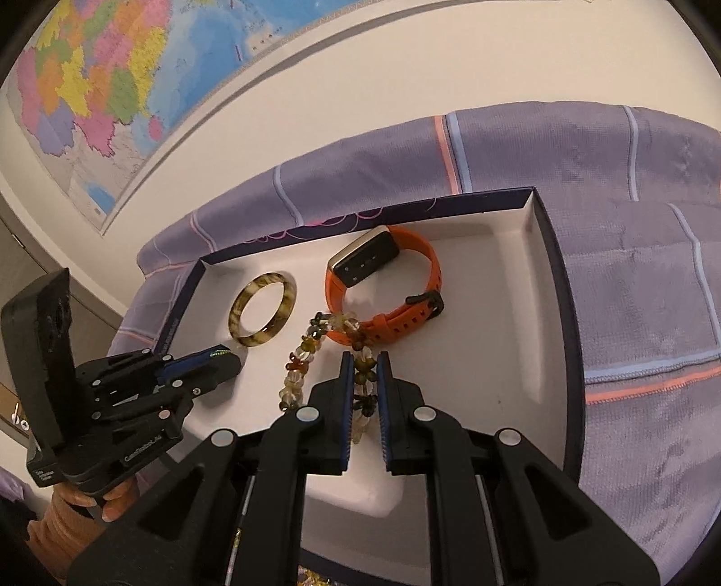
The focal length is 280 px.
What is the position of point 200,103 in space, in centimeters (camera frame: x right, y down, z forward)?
(-16.8, -19.3, 20.0)

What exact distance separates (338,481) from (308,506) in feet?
0.08

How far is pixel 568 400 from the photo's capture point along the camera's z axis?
7.5cm

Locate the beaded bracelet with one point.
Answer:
(297, 365)

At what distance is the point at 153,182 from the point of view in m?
0.31

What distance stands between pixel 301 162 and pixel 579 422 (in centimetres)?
28.0

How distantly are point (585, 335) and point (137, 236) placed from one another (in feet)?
2.32

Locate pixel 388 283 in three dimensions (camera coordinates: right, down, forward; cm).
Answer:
(1.5, -0.4, 16.5)

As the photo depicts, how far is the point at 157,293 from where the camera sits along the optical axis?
34.7cm

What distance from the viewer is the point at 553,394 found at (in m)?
0.09

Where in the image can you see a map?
[112,81]

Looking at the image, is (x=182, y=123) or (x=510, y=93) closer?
(x=510, y=93)

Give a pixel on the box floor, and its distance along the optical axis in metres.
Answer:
(495, 361), 0.115 metres

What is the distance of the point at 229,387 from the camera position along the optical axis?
0.18 m

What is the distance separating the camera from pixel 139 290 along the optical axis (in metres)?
0.41

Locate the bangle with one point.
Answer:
(257,338)

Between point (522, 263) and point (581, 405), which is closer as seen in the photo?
point (581, 405)

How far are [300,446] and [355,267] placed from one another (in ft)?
0.38

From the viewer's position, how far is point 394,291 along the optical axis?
0.16 m

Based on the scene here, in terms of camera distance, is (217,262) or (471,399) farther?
(217,262)

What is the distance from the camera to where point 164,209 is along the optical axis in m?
0.36

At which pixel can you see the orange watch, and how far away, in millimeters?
[365,259], 166 millimeters
